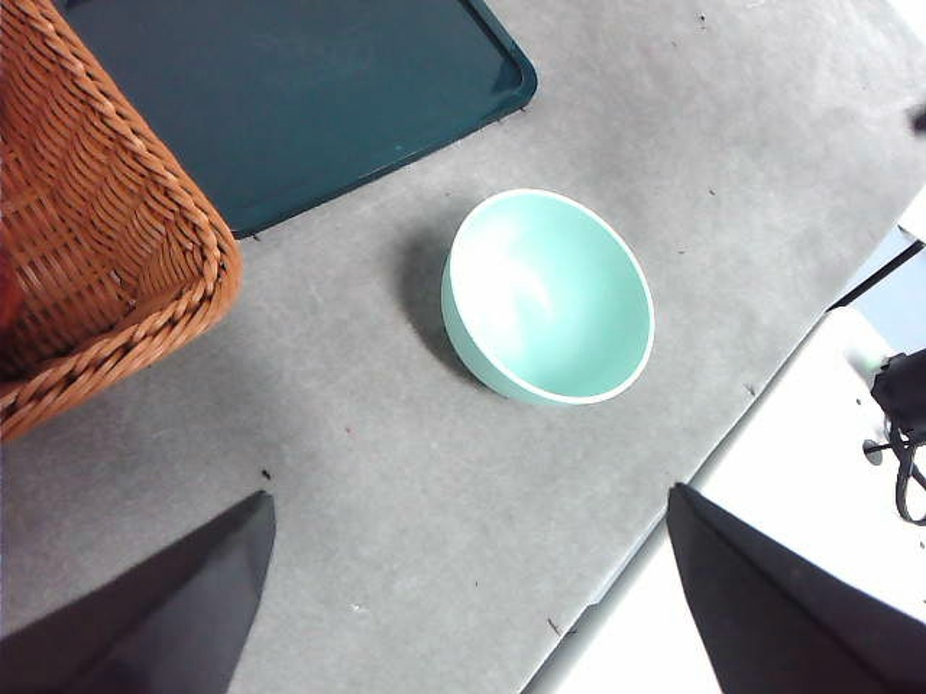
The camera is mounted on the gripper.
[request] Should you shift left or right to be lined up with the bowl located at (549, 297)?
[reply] right
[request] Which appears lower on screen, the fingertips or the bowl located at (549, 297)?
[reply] the fingertips
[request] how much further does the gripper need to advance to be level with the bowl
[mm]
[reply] approximately 285 mm
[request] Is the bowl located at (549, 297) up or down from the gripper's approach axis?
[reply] down
